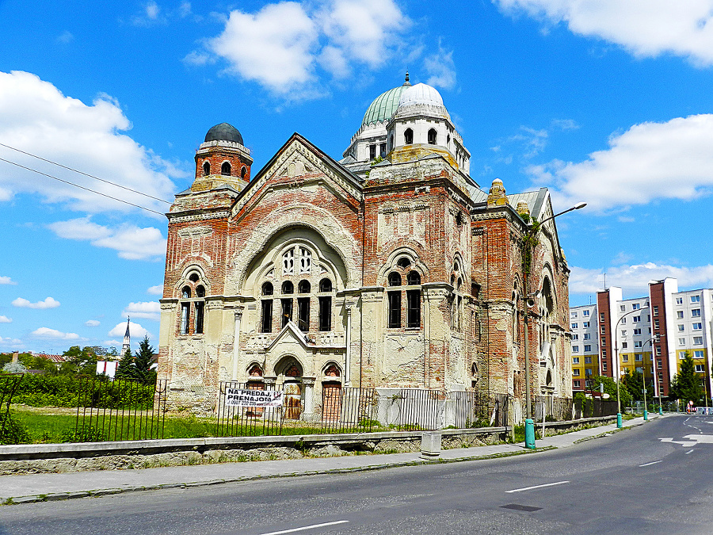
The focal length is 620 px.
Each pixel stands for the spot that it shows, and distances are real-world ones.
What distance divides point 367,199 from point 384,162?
3.94 metres

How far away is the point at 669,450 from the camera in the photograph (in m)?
24.2

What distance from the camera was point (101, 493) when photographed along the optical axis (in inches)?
432

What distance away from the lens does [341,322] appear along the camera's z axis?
31203 mm

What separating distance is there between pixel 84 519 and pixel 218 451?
7.08 metres

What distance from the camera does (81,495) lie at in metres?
10.7

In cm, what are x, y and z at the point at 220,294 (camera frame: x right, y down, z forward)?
(-745, 148, 3403)

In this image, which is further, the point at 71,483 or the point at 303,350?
the point at 303,350

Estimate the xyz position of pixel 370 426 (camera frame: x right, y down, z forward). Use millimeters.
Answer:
(510, 5830, 22844)

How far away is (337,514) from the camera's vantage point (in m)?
9.27

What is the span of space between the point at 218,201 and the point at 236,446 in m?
21.7

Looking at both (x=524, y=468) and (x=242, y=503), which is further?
(x=524, y=468)

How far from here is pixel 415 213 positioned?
29859mm

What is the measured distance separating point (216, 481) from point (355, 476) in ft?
11.4

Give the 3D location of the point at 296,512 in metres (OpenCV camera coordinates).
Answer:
(-0.91, 3.72, 9.44)

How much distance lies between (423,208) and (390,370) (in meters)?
7.81

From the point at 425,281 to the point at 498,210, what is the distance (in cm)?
730

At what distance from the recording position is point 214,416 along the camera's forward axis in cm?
3181

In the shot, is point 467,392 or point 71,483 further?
point 467,392

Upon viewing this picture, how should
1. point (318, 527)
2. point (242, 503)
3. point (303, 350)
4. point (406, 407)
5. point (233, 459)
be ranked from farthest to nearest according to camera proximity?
point (303, 350), point (406, 407), point (233, 459), point (242, 503), point (318, 527)

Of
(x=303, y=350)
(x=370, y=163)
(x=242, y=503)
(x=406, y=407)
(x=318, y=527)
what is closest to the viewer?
(x=318, y=527)

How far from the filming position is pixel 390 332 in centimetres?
2931

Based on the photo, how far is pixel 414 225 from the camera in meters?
29.8
